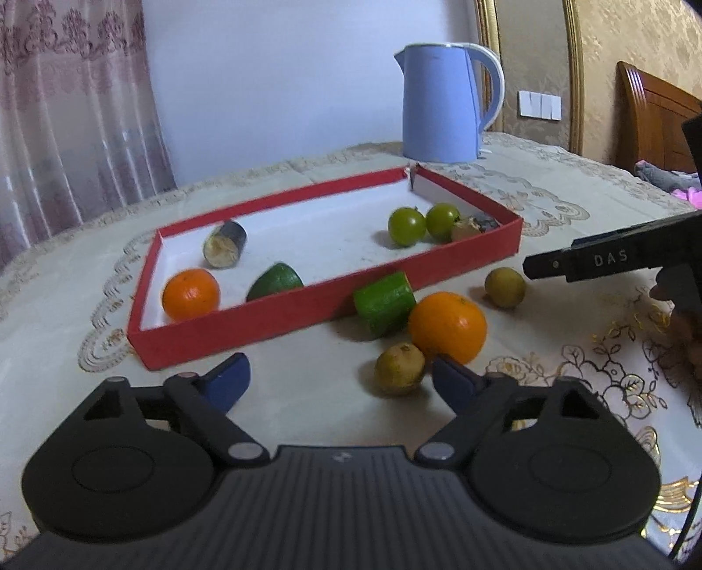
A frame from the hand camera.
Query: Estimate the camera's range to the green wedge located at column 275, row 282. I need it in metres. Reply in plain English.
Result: The depth of the green wedge located at column 275, row 282 is 0.209 metres.
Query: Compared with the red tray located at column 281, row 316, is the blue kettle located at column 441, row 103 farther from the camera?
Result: yep
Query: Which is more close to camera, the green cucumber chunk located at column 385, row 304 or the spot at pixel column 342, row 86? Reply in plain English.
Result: In the comparison between the green cucumber chunk located at column 385, row 304 and the spot at pixel column 342, row 86, the closer to the camera is the green cucumber chunk located at column 385, row 304.
